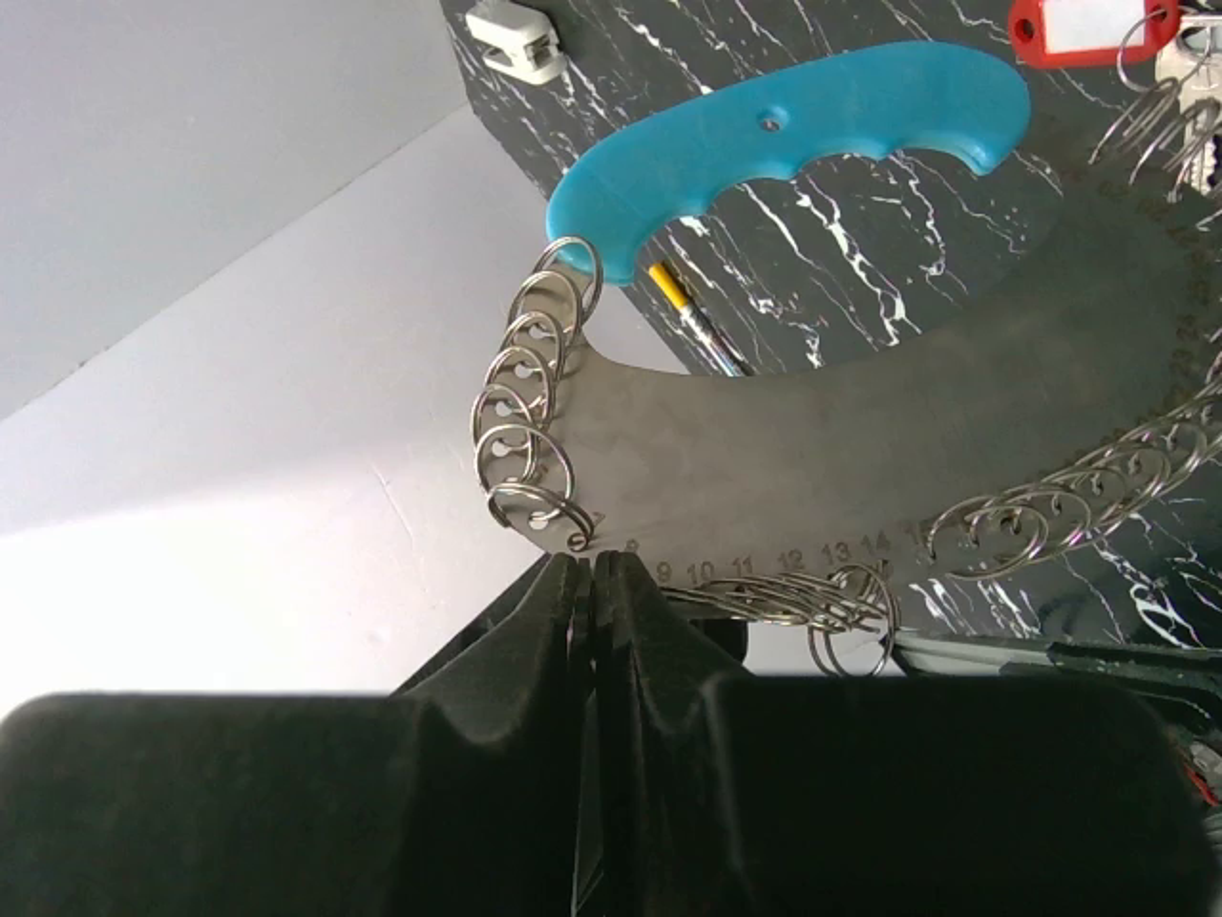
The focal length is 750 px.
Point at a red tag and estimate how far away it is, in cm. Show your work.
Position in the image: (1054, 33)
Edges: (1011, 34), (1173, 34)
Span in the image = 1173 - 1011 = 162 px
Actual span ≈ 4.4 cm
Distance = focal length · actual span / span in the image = 750 · 4.4 / 162 = 20.4 cm
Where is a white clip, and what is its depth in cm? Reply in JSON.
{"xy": [527, 52], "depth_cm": 49.3}
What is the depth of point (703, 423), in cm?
16.7
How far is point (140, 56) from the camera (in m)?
0.57
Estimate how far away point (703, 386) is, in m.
0.17
